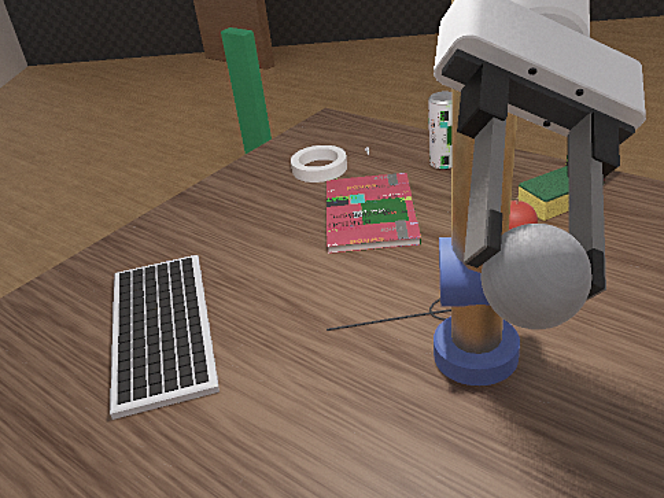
Tell me if the ball near <537, 277> is farther away than the can near <441, 131>. (yes/no)
No.
Estimate how far from the lens the book near <371, 213> is. Reply in plain English.
Roughly 1.102 m.
At what distance from the camera does the sponge near <548, 194> appear? Reply in plain English.
The camera is 1.044 m from the sponge near <548, 194>.
Less than 2 m from the camera: is that where the spot at pixel <190, 347> is? (yes/no)
Yes.
